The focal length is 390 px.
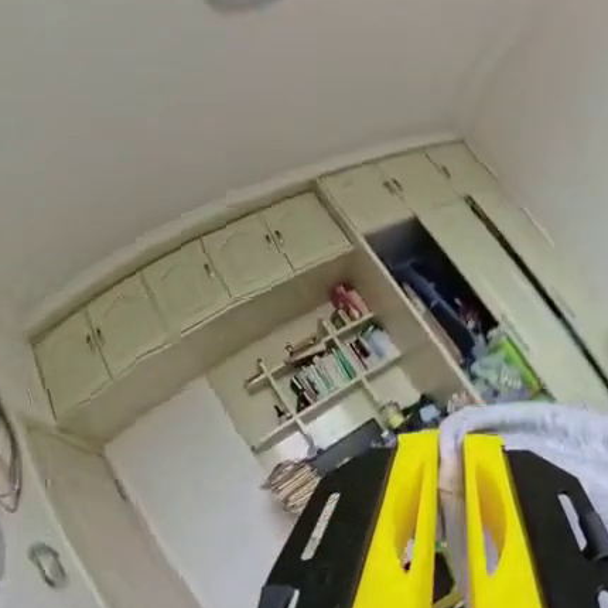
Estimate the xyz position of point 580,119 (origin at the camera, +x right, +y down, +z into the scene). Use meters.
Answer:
(1.556, -1.324, 2.064)

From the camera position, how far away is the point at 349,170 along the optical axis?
2.826 meters

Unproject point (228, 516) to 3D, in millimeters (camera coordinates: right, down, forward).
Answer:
(-575, 1315, 2391)

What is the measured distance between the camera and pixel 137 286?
2.511 meters

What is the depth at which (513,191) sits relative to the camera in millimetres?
2767

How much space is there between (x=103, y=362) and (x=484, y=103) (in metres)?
3.041

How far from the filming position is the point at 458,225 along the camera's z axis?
8.714ft

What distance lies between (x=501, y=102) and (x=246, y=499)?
10.709 feet

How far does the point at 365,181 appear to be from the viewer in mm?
2791

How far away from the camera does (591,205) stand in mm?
2188

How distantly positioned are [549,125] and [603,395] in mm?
1900

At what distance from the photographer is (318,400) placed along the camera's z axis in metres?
2.587

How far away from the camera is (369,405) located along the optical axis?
261.2 cm

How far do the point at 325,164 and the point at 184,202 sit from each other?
0.950m

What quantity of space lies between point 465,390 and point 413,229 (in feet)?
3.866

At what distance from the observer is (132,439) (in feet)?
8.721

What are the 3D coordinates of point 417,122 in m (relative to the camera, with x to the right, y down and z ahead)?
(0.719, -1.380, 2.833)

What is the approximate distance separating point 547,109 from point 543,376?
1.825 m
